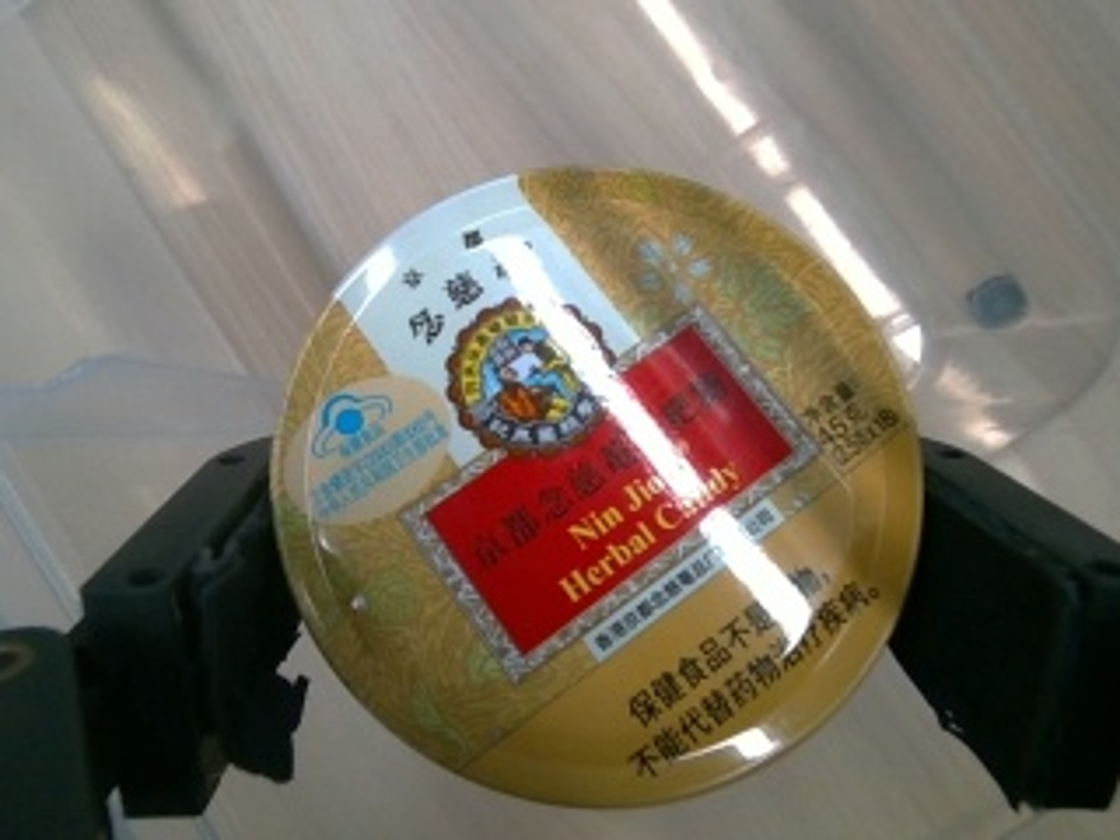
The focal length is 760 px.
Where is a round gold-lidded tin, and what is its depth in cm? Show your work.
Pixel: (600, 460)
Edges: (274, 486), (918, 486)
Size in the image = 918 - 274 = 644 px
True size ≈ 6.0 cm
Distance = focal length · true size / size in the image = 760 · 6.0 / 644 = 7.1 cm
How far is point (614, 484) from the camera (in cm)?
6.9
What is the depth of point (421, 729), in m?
0.066
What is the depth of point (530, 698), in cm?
6.6
